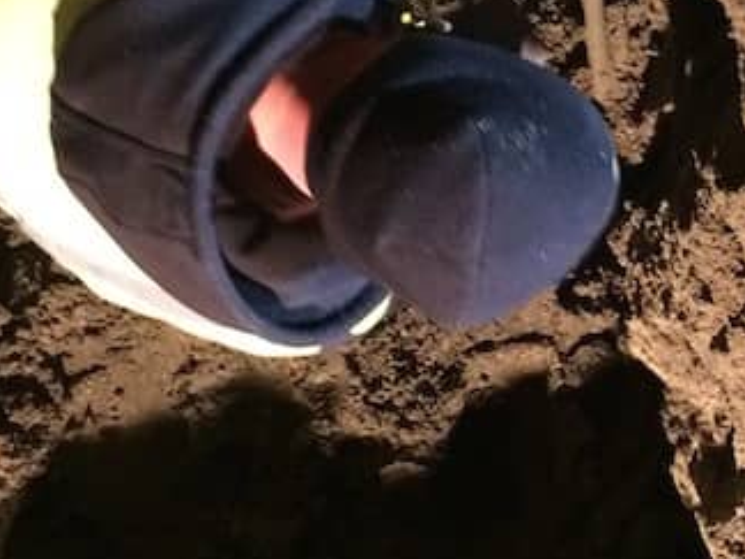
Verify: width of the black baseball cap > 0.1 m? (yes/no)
Yes
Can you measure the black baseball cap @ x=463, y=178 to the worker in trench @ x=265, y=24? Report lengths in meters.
Approx. 0.2 m
